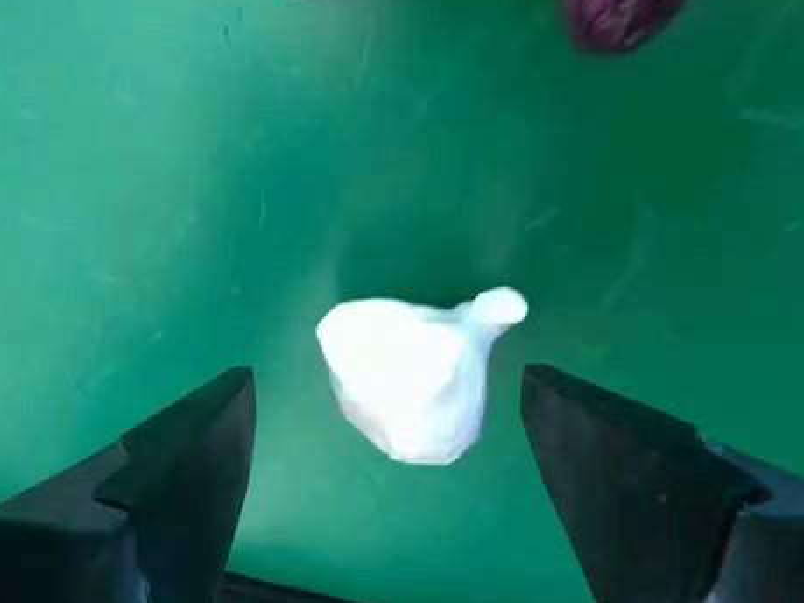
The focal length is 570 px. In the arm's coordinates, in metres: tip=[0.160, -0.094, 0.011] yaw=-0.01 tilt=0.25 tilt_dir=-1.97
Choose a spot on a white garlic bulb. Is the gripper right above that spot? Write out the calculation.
White garlic bulb: at (417, 374)
Spot straight below the gripper: (386, 398)
Gap right in the image ≈ 0.006 m
Gap up in the image ≈ 0.009 m
Image right, in the arm's axes = (cos(yaw), sin(yaw)) = (cos(-0.01), sin(-0.01)) = (1.000, -0.010)
Image up, in the arm's axes = (-sin(yaw), cos(yaw)) = (0.010, 1.000)
Move = gap right · image right + gap up · image up = 0.006 · (1.000, -0.010) + 0.009 · (0.010, 1.000) = (0.006, 0.009) m
New position = tip + move = (0.160, -0.094) + (0.006, 0.009) = (0.166, -0.085) m
Distance to move = √(0.006² + 0.009²) = 0.011 m
Lined up (within 0.02 m)? 0.011 < 0.02, so yes
